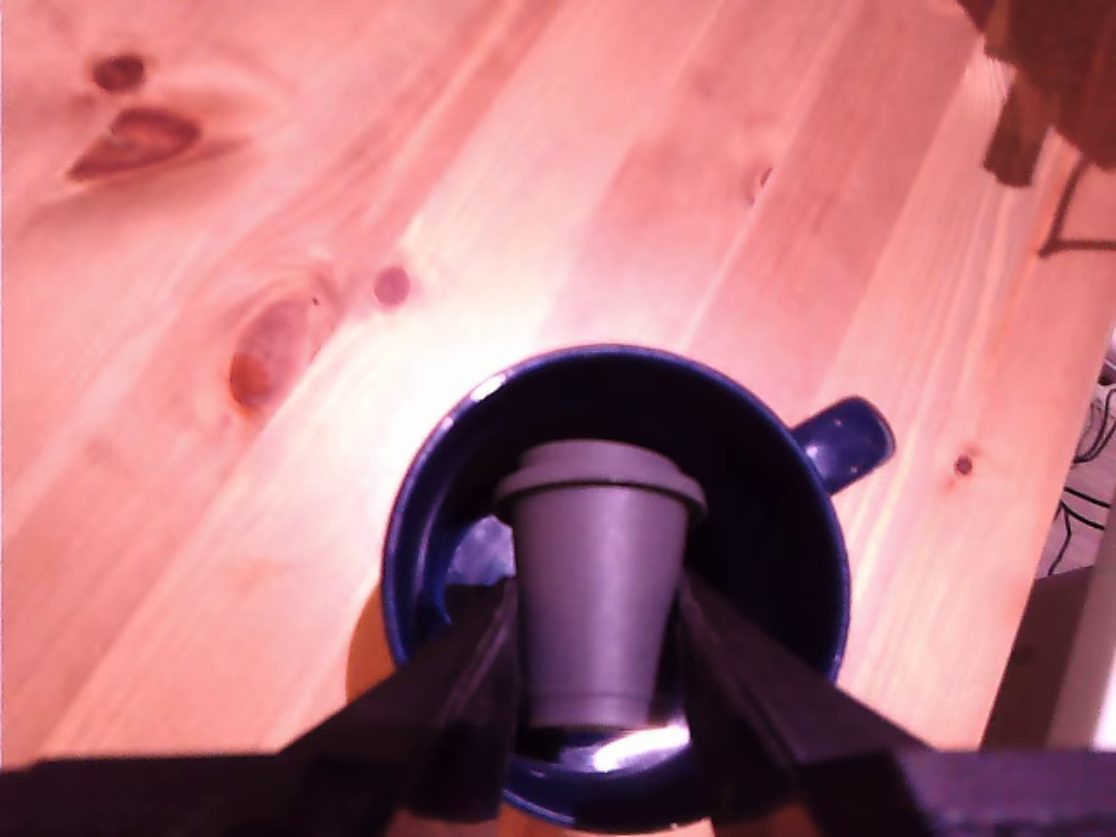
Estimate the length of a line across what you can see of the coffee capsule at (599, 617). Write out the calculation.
Actual size ≈ 4.2 cm
Edges: (599, 440), (599, 731)
Apparent size = 731 − 440 = 291 px
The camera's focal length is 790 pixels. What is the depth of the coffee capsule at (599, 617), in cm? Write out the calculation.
Depth = focal length × actual size / apparent size = 790 × 4.2 / 291 = 11.4 cm
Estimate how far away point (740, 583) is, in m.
0.17
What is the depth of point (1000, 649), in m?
0.24
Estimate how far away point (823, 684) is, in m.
0.09
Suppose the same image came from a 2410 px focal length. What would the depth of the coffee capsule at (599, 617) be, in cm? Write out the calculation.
Depth = focal length × actual size / apparent size = 2410 × 4.2 / 291 = 34.8 cm
